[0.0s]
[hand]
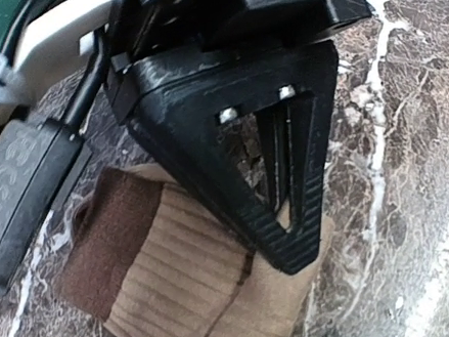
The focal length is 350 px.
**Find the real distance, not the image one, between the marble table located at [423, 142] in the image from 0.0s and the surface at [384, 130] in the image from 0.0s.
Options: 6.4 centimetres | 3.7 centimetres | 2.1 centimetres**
2.1 centimetres

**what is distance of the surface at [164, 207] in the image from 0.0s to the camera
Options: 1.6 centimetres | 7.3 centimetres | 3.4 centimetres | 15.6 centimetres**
15.6 centimetres

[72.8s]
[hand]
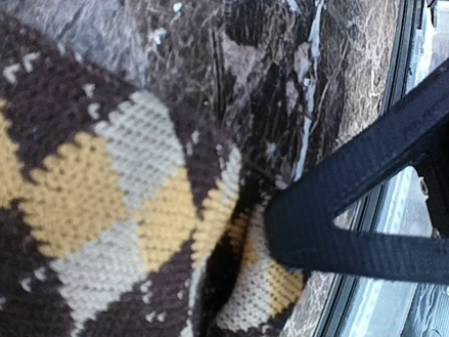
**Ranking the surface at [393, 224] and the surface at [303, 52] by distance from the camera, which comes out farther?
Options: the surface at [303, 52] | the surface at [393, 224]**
the surface at [393, 224]

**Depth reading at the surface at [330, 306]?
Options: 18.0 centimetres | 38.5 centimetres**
18.0 centimetres

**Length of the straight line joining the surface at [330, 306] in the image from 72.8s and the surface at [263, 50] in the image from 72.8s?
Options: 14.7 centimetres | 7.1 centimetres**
14.7 centimetres

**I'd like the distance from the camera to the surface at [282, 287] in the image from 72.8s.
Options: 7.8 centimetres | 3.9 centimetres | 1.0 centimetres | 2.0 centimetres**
7.8 centimetres

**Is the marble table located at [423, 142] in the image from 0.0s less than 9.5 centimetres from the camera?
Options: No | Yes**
No

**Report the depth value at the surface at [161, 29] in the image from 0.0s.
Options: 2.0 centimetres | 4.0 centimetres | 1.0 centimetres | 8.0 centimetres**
8.0 centimetres

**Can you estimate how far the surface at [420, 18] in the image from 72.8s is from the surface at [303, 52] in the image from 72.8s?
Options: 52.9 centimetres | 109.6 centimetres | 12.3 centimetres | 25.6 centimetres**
25.6 centimetres

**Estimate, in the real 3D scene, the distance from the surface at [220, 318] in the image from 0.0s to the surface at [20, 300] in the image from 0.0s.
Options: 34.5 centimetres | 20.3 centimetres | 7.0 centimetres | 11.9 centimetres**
11.9 centimetres

